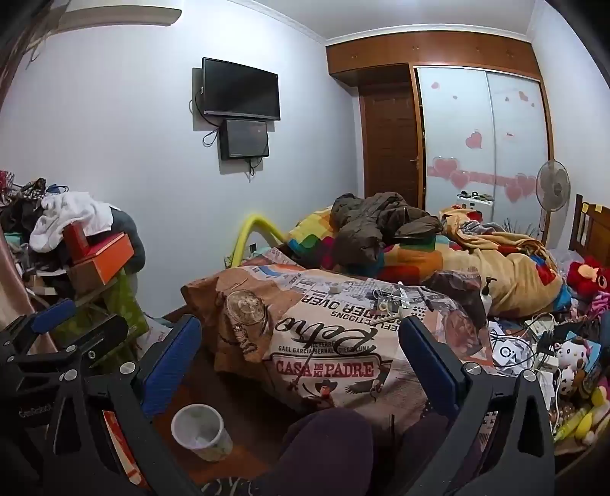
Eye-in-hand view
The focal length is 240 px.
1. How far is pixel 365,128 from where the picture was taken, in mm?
2860 millimetres
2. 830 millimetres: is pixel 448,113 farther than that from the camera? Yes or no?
yes
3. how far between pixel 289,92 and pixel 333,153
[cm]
96.9 centimetres
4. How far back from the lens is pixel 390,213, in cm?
92.8 centimetres
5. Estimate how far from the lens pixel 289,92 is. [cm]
182.4 centimetres
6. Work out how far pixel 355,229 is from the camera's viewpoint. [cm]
86.5 centimetres
